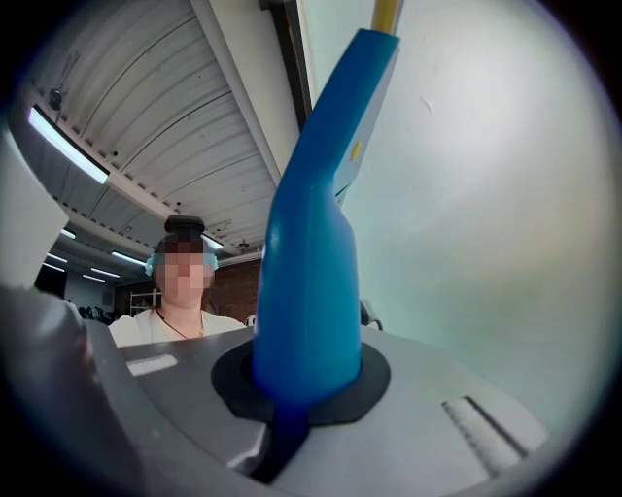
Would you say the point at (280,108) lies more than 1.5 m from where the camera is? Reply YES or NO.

NO.

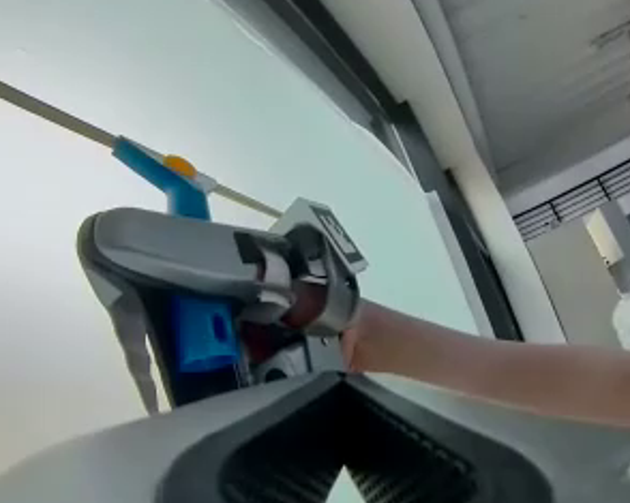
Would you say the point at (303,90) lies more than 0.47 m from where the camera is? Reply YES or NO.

YES.

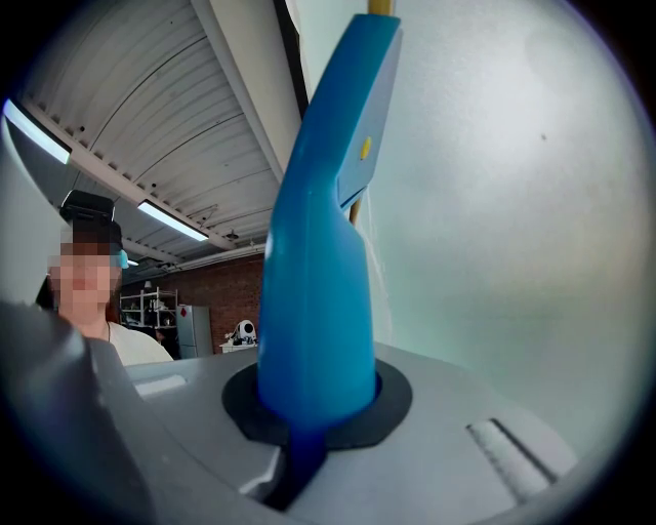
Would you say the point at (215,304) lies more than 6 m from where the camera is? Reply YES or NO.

NO.

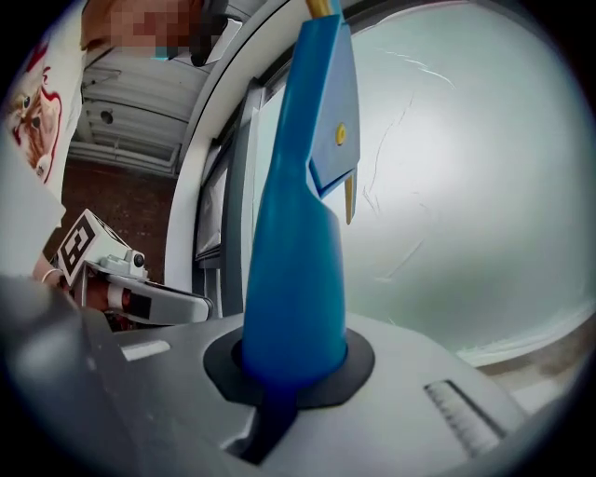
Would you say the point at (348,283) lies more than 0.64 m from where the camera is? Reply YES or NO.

NO.

